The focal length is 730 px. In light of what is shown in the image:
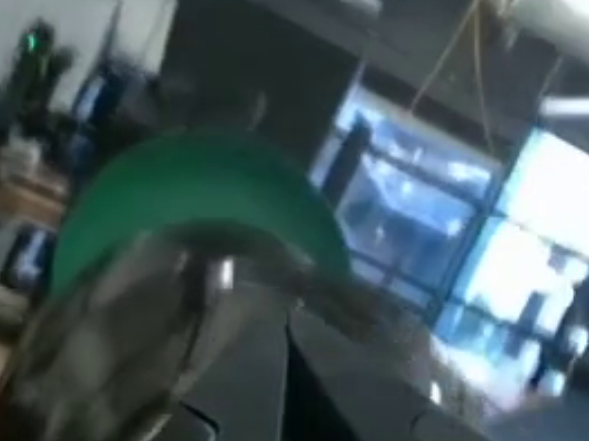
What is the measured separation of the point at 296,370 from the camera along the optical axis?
0.09 m

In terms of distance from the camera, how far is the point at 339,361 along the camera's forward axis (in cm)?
8.6

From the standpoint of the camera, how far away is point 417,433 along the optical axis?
0.228ft

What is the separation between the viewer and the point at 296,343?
3.59 inches

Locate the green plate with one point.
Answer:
(187,207)

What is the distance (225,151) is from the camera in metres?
0.63

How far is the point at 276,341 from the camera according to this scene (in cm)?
9.3
